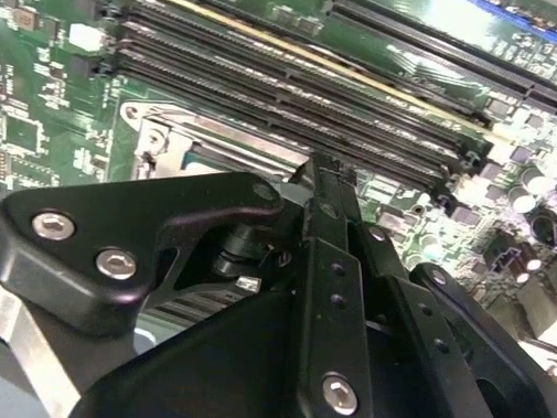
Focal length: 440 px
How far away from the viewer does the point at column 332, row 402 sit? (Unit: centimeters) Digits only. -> 6.1
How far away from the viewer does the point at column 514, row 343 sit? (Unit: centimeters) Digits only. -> 10.2
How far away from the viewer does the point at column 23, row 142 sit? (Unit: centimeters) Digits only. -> 19.4
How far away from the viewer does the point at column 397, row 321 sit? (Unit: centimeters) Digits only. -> 9.0
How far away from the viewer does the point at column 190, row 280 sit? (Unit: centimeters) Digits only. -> 10.2
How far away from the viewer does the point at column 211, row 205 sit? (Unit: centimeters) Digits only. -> 9.5
